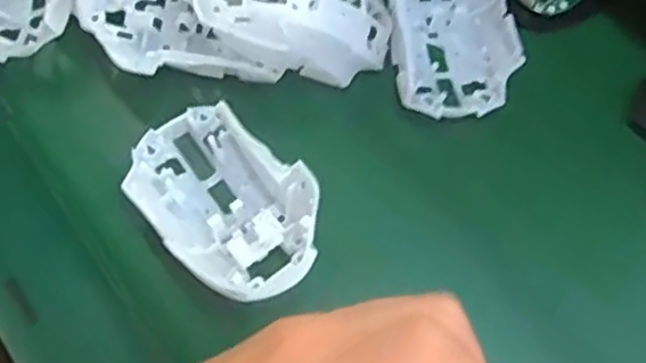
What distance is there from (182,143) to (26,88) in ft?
0.311

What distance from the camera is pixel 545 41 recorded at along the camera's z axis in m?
0.420

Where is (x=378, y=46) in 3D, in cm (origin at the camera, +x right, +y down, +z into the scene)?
(3.1, -7.5, 40.5)

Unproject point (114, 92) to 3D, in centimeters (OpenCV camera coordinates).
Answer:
(-12.0, -5.1, 42.8)

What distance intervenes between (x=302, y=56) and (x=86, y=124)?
0.129 meters

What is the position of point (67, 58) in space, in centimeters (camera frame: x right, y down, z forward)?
(-14.7, -7.1, 42.8)

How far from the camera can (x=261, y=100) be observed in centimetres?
42.0

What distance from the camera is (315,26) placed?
14.30 inches

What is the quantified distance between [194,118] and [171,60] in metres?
0.034

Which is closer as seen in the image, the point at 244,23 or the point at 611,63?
the point at 244,23

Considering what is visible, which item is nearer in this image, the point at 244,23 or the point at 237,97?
the point at 244,23

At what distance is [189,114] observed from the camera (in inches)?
15.04

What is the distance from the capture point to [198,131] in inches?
15.09

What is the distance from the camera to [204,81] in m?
0.420

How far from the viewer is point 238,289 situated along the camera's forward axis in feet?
1.048

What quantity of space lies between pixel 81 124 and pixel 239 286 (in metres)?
0.153

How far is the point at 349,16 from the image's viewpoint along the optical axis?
38.1 cm

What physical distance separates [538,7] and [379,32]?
0.099 meters

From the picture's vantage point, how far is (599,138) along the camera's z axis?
0.399 metres

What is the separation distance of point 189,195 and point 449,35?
171 millimetres
